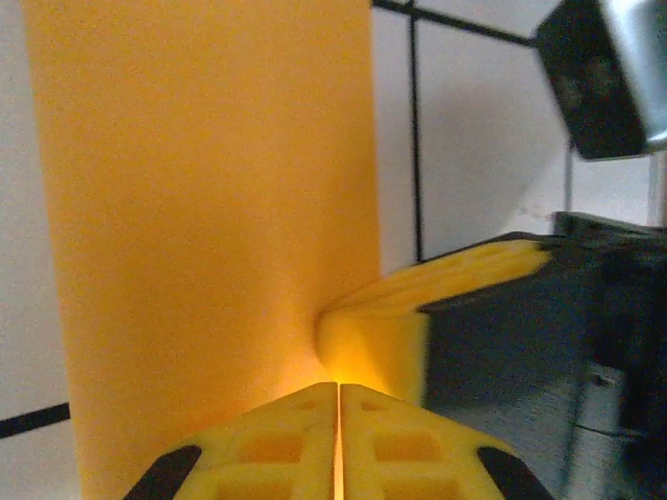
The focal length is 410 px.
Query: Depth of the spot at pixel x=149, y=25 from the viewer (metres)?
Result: About 0.090 m.
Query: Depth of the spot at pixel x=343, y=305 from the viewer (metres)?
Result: About 0.121 m.
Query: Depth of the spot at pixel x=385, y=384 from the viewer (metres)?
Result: About 0.098 m.
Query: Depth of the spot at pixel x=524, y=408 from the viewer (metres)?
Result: About 0.089 m.
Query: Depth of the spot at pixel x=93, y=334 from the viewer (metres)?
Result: About 0.090 m.
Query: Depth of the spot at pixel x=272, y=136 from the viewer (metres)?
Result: About 0.109 m.
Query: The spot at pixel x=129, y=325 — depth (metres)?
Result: About 0.094 m.
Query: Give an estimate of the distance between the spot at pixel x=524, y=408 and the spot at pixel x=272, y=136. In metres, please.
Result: About 0.089 m.
